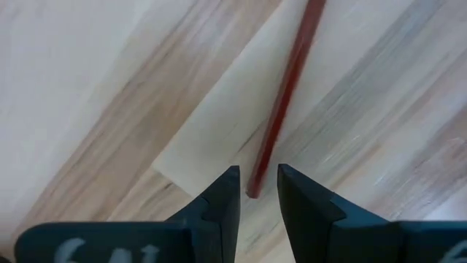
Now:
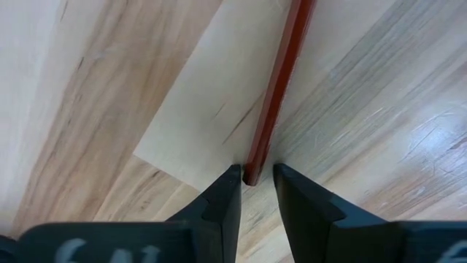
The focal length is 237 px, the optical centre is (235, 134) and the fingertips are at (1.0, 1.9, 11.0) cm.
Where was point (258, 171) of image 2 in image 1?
[261, 184]
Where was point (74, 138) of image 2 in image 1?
[101, 149]
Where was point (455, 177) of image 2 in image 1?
[424, 197]
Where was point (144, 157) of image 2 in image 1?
[160, 169]
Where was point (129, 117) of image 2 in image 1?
[153, 134]
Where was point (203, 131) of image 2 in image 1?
[215, 149]
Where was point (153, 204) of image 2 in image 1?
[160, 216]
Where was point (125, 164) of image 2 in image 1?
[141, 175]
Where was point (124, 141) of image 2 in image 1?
[144, 154]
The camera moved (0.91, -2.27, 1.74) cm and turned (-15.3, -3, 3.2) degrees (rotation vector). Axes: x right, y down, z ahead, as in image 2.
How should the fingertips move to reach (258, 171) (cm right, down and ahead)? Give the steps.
Same point in image 1: (261, 184)
Lens distortion: small
Without the rotation = (261, 184) rotated by (15.3, 3, -3.2) degrees = (274, 118)
Parallax in y = 118 - 171 = -53 px
Pixels from centre = 118 - 134 = -16 px
Depth = (focal length * move down - pixels from centre * move ahead) / parallax = (237 * (-2.27) - (-16) * 1.74) / (-53) = (-537.99 - (-27.84)) / (-53) = -510.15 / (-53) = 9.6 cm
Right of the camera = (x - centre x) * depth / focal length = (258 - 235) * 9.6 / 237 = 0.9 cm
Down from the camera = (y - centre y) * depth / focal length = (171 - 134) * 9.6 / 237 = 1.5 cm
Offset = (right, down, depth) - fingertips = (0.9, 1.5, 9.6) - (1.0, 1.9, 11.0) = (-0.1, -0.4, -1.4) cm
Is that point where the fingertips would close? yes
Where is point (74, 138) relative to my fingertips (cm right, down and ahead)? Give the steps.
Same point in image 1: (101, 149)
Lens distortion: small
Without the rotation = (101, 149) rotated by (15.3, 3, -3.2) degrees = (114, 93)
Parallax in y = 93 - 138 = -45 px
Pixels from centre = 93 - 134 = -41 px
Depth = (focal length * move down - pixels from centre * move ahead) / parallax = (237 * (-2.27) - (-41) * 1.74) / (-45) = (-537.99 - (-71.34)) / (-45) = -466.65 / (-45) = 10.4 cm
Right of the camera = (x - centre x) * depth / focal length = (74 - 235) * 10.4 / 237 = -7.1 cm
Down from the camera = (y - centre y) * depth / focal length = (138 - 134) * 10.4 / 237 = 0.2 cm
Offset = (right, down, depth) - fingertips = (-7.1, 0.2, 10.4) - (1.0, 1.9, 11.0) = (-8.1, -1.7, -0.6) cm
Is that point where the fingertips would close? no
